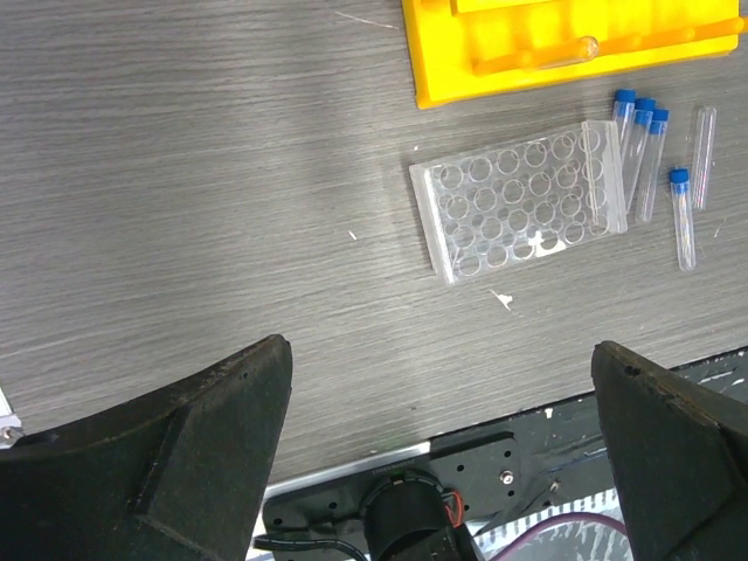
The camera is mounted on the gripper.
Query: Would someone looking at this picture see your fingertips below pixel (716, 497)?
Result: no
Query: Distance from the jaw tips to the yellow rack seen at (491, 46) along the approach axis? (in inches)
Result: 8.9 in
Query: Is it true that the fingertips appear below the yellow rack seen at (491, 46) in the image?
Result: yes
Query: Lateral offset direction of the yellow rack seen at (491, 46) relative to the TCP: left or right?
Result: right
